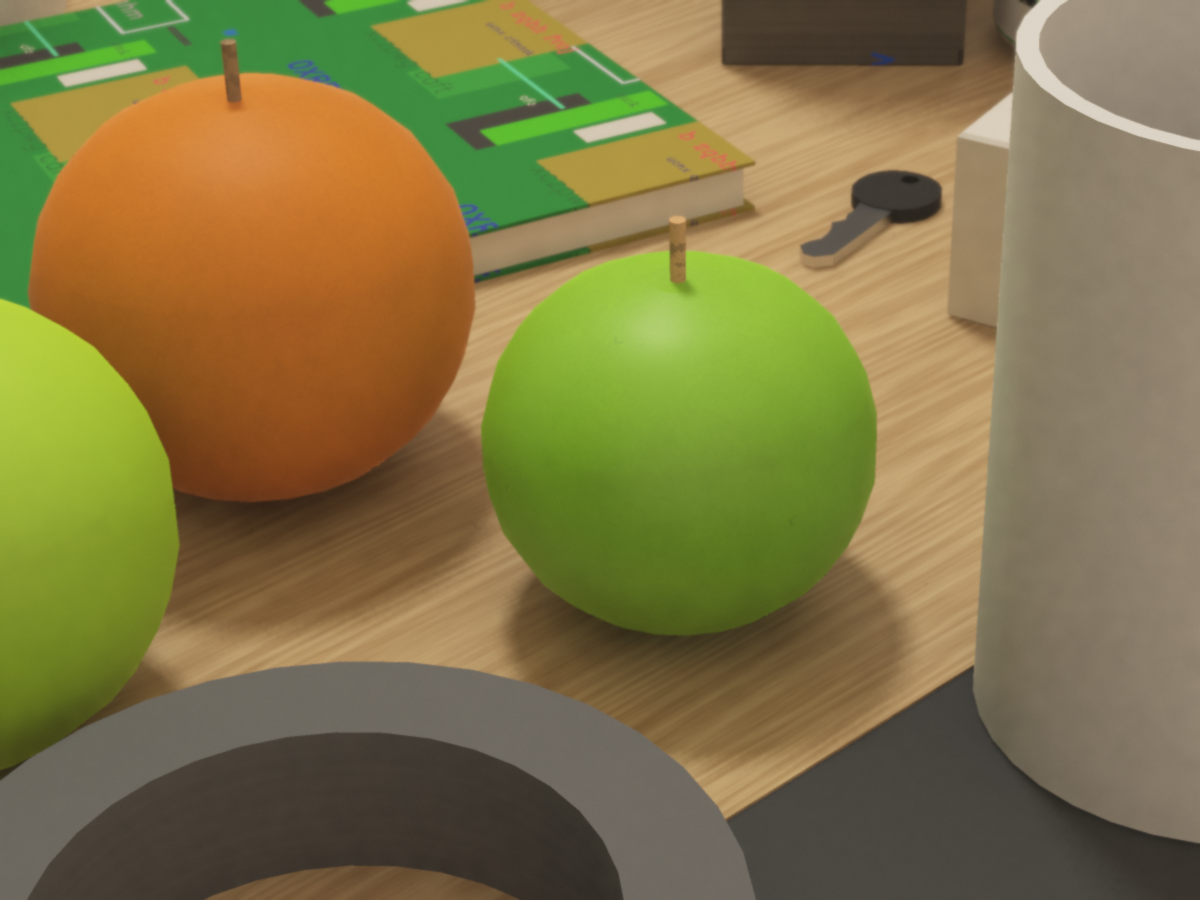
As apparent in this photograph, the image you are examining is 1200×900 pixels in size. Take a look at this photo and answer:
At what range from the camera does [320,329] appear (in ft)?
1.309

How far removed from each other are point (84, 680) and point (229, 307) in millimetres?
70

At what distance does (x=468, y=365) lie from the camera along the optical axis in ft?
1.570

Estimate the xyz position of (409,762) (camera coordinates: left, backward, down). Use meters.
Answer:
(0.026, -0.345, 0.043)

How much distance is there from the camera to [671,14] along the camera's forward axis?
628mm

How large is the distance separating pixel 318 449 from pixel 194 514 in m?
0.037

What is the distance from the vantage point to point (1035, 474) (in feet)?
1.134

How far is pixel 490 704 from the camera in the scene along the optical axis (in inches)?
13.70

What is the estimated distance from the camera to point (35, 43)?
0.592 meters

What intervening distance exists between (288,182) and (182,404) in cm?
4.0

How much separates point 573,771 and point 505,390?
72 mm

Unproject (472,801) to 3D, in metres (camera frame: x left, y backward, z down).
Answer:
(0.018, -0.345, 0.049)

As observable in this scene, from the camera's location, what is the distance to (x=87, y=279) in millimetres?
402

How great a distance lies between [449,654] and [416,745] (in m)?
0.056

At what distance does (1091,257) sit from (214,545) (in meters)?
0.172

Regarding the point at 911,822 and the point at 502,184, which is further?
the point at 502,184

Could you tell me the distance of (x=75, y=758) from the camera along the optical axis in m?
0.340

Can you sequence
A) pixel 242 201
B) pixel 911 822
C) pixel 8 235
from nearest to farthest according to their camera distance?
pixel 911 822 < pixel 242 201 < pixel 8 235

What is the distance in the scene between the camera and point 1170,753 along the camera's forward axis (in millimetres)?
350

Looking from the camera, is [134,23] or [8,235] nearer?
[8,235]

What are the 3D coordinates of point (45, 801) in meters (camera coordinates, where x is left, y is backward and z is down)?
(0.074, -0.332, 0.047)

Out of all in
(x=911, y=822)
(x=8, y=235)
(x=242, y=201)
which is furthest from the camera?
(x=8, y=235)

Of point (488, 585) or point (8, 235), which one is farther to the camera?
point (8, 235)
